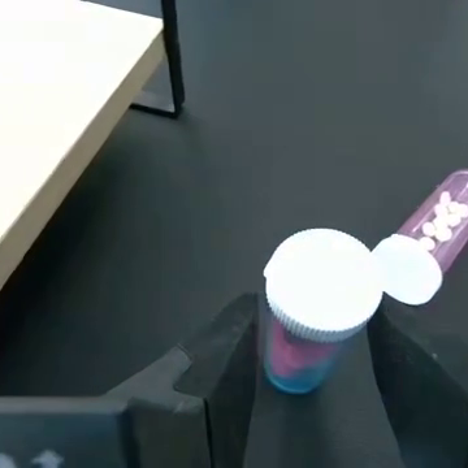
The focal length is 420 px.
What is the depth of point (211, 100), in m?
0.22
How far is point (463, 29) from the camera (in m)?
0.28
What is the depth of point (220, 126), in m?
0.21
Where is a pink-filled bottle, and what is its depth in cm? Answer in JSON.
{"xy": [416, 254], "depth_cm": 15.0}
